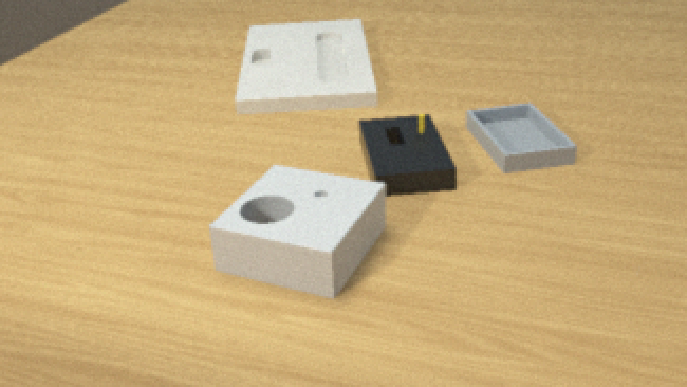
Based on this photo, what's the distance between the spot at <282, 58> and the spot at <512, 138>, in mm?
252
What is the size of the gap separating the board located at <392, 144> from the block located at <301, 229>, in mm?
32
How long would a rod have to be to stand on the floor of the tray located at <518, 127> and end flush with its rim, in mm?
11
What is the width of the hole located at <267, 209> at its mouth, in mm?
33
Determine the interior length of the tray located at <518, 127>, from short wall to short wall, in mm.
74
